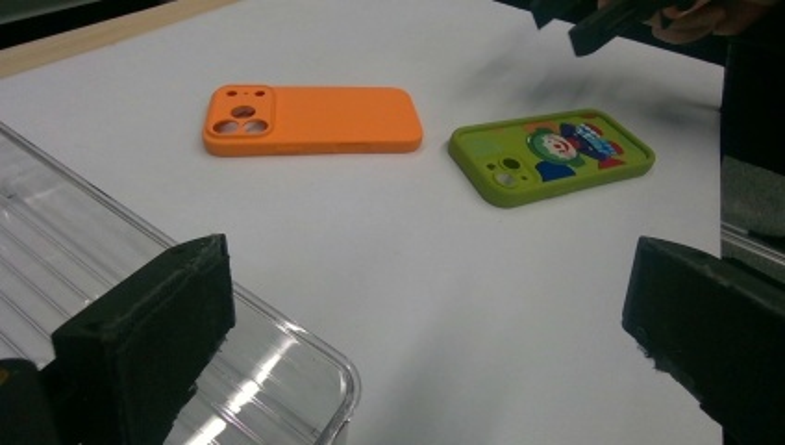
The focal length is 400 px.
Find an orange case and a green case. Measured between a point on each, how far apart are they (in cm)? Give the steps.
Orange case: pixel (310, 119), depth ≈ 28.9 cm
Green case: pixel (552, 156), depth ≈ 29.2 cm
Offset across the image ≈ 17.8 cm
Depth offset = 29.2 - 28.9 = 0.3 cm
Total distance = √(offset across the image² + depth offset²) = √(17.8² + 0.3²) = 17.8 cm
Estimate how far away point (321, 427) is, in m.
0.165
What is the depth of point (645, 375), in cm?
19.6
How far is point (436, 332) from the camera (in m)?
0.199
